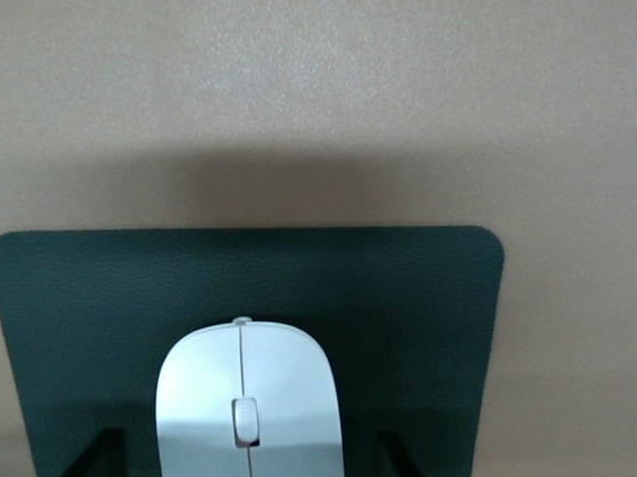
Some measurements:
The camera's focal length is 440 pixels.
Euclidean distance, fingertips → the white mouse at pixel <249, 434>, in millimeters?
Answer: 33 millimeters
